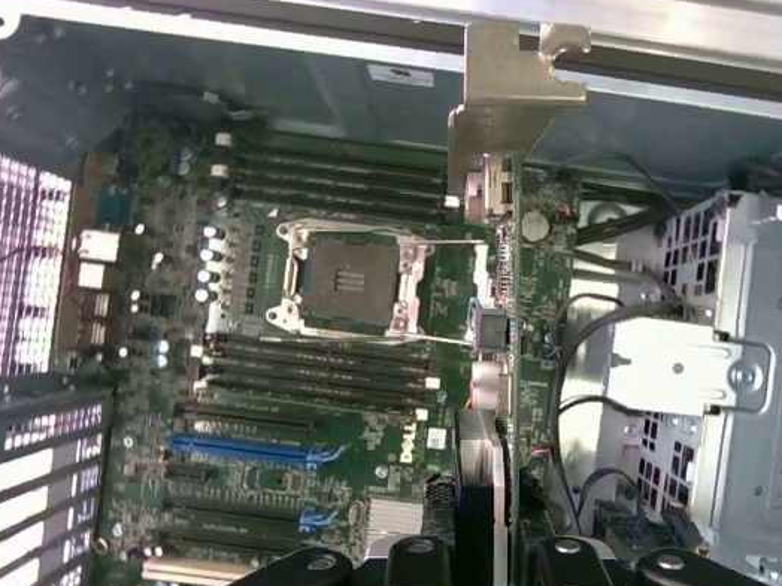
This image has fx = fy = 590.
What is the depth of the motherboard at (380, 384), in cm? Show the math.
Real size ≈ 29.7 cm
Edge pixels: (82, 350), (545, 403)
Apparent size = √((545 - 82)² + (403 - 350)²) = 466 px
Depth = focal length · real size / apparent size = 590 · 29.7 / 466 = 37.6 cm
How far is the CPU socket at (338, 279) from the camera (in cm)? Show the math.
Real size ≈ 8.5 cm
Edge pixels: (286, 273), (416, 290)
Apparent size = √((416 - 286)² + (290 - 273)²) = 131 px
Depth = focal length · real size / apparent size = 590 · 8.5 / 131 = 38.3 cm
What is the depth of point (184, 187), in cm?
38.0
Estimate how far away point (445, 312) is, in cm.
38.4
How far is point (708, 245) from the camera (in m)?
0.331
